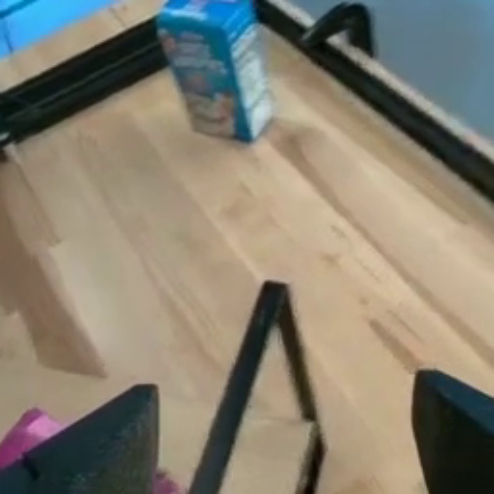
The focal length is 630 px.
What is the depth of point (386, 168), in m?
0.533
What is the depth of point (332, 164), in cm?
54.8
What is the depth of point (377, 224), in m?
0.500
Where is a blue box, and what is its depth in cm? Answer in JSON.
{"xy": [207, 22], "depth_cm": 50.1}
